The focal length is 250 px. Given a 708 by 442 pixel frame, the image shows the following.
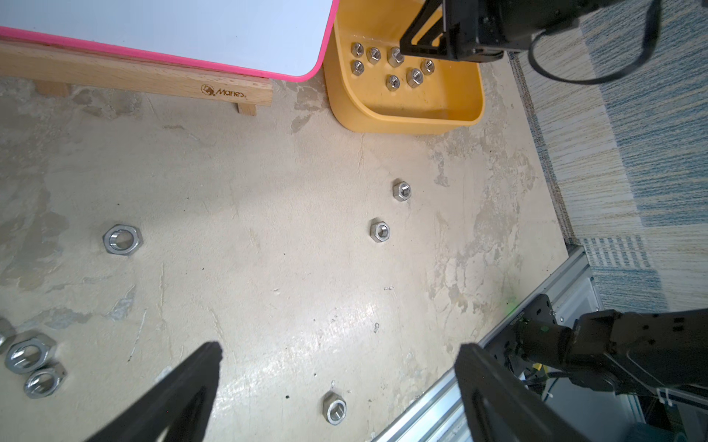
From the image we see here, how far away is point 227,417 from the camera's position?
235 millimetres

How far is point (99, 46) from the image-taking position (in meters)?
0.180

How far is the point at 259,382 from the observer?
250 mm

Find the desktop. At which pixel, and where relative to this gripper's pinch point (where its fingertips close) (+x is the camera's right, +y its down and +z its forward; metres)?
[243,295], offset (-0.101, 0.027, 0.159)

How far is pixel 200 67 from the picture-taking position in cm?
21.3

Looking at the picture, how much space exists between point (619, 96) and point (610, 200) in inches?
7.51

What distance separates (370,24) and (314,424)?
0.472m

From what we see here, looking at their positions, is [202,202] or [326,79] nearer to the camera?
[202,202]

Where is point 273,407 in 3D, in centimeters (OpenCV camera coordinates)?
(-7.0, 18.5, 25.3)

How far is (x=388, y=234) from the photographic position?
333 mm

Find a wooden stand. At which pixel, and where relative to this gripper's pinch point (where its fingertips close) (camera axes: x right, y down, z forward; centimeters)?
(152, 82), offset (-15.0, -14.8, 10.0)

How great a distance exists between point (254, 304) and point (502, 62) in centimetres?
64.8

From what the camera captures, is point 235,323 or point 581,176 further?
point 581,176

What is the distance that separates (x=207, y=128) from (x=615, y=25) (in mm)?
697

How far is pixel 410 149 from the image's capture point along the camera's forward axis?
38.0 cm

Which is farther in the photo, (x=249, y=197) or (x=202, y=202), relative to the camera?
(x=249, y=197)

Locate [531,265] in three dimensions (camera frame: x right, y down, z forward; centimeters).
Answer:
(36.7, 9.2, 48.0)

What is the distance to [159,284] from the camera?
0.225 meters

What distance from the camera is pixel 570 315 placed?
509 mm
